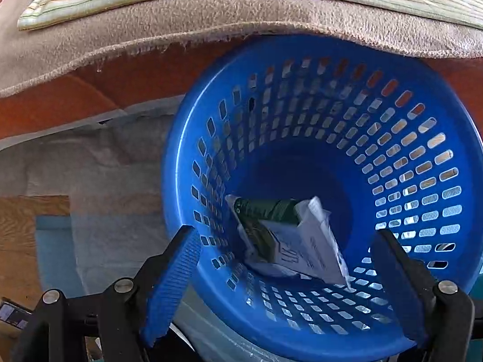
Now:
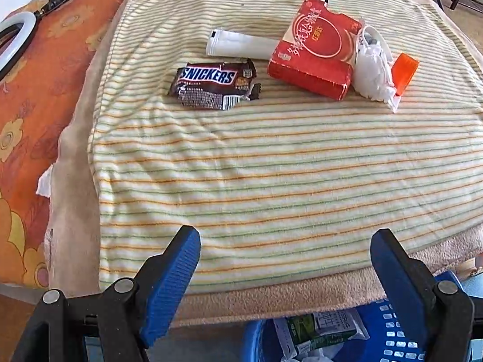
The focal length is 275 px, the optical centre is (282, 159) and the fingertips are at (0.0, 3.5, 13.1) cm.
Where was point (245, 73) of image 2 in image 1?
out of view
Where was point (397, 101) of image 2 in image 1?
out of view
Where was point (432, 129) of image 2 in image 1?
out of view
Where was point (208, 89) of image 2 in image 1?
out of view
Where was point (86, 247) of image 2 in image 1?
[25, 5]
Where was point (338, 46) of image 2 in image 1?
out of view
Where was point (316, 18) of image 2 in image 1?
out of view
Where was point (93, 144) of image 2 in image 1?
out of view
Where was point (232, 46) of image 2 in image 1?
out of view
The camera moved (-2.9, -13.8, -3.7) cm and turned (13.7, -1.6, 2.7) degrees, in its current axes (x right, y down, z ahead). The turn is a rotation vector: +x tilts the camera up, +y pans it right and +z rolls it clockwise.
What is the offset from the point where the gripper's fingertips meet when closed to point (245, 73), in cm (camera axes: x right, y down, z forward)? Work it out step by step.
Same point in image 1: out of view, so can't triangulate
Depth by eye: about 25.5 cm
Right of the camera: about -3.5 cm
Down from the camera: about -8.3 cm
Offset = (right, down, depth) - fingertips = (-3.5, -8.3, 25.5) - (0.0, 3.5, 13.1) = (-3.5, -11.8, 12.4) cm
Between the fingers? no
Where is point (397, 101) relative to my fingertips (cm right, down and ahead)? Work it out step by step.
Same point in image 1: out of view, so can't triangulate
Depth by eye: about 26.9 cm
Right of the camera: about 12.2 cm
Down from the camera: about -6.1 cm
Offset = (right, down, depth) - fingertips = (12.2, -6.1, 26.9) - (0.0, 3.5, 13.1) = (12.2, -9.6, 13.8) cm
Between the fingers? no
